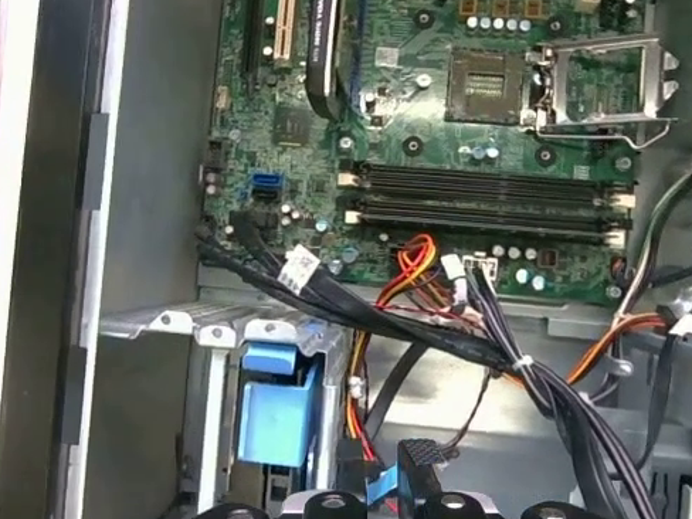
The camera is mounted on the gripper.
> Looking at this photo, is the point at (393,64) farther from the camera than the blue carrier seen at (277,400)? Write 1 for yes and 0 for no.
1
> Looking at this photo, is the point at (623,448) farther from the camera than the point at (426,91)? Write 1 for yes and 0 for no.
0
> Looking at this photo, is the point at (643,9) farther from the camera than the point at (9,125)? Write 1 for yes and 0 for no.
0
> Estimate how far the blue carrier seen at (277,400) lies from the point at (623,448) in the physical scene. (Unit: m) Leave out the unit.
0.154
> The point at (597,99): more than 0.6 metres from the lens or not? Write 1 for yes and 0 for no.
0
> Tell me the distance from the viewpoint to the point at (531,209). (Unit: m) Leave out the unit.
0.308
